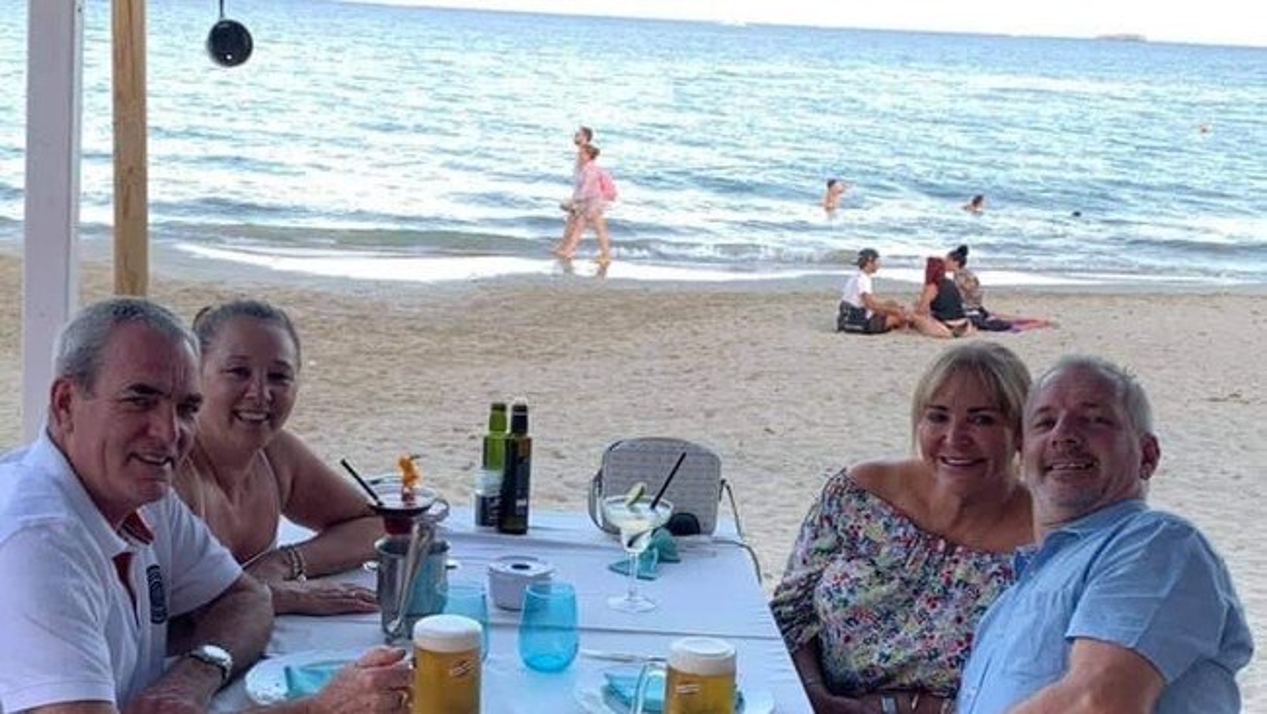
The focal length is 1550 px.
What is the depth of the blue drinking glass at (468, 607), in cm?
197.1
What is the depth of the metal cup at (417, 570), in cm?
202.1
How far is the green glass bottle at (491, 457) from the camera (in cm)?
261.3
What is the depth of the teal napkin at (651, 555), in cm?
244.7
